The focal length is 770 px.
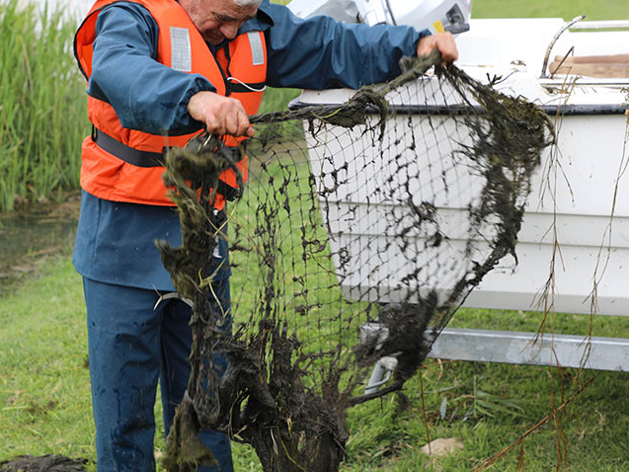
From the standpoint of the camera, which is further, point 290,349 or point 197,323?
point 290,349

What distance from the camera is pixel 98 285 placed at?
8.31 feet

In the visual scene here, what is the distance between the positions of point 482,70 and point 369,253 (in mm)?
825

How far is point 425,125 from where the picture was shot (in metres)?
2.83

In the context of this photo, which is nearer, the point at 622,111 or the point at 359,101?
the point at 359,101

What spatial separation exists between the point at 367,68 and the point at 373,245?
26.7 inches

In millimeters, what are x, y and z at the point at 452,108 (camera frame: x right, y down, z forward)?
(486, -450, 2729)

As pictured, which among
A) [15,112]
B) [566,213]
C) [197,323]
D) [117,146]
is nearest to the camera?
[197,323]

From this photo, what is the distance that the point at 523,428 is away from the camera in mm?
3671

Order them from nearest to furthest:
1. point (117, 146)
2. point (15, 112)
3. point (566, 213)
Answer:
point (117, 146) < point (566, 213) < point (15, 112)

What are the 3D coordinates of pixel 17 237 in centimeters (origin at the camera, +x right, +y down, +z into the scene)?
(-252, 1, 650)

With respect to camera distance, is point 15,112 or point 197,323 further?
point 15,112

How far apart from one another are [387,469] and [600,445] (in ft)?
3.17

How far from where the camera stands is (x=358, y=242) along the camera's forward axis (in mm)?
3005

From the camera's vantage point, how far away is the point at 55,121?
6.90 m

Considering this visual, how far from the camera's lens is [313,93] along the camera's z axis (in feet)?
9.51

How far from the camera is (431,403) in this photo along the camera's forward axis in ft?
12.9

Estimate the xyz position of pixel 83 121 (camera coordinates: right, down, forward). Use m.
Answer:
(-2.19, -1.08, 7.25)

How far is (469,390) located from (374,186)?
5.17 ft

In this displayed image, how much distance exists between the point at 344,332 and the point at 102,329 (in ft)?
4.04

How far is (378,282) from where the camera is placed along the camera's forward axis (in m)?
2.73

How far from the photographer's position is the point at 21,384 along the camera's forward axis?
13.6 feet

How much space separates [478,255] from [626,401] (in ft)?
4.64
